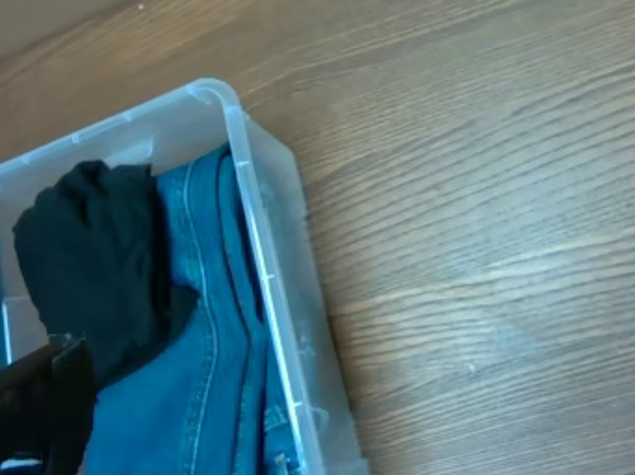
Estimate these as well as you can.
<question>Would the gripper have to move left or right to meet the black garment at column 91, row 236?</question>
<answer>left</answer>
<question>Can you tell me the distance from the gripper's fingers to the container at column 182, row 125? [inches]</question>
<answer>15.9 in</answer>
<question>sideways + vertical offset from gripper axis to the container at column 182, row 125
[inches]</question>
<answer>5.9 in left, 4.0 in down</answer>
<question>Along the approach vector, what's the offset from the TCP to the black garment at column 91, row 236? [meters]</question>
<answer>0.322 m</answer>
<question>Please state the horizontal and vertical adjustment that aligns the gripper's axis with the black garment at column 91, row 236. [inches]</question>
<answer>8.7 in left, 7.1 in down</answer>
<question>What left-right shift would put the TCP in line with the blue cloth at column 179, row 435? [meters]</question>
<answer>0.150 m left</answer>
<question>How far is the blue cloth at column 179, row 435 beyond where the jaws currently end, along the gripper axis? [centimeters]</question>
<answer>25.4 cm</answer>
